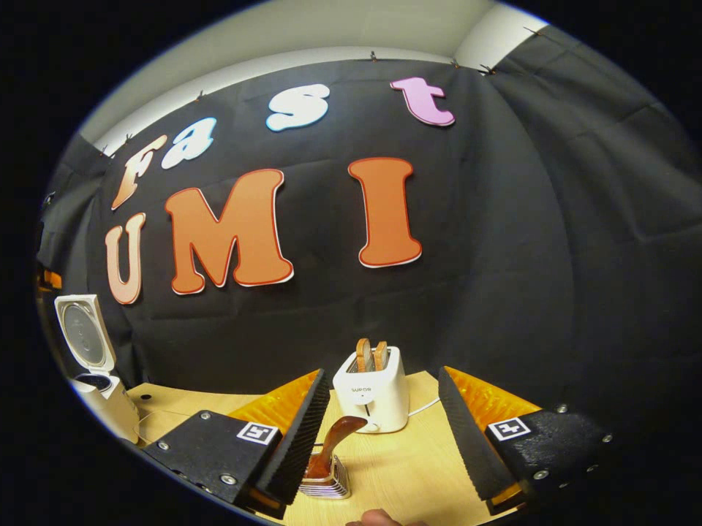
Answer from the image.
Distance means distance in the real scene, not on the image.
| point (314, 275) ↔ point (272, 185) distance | 275 millimetres |
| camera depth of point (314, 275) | 551 millimetres |
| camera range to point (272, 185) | 534 millimetres |
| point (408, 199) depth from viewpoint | 570 millimetres |
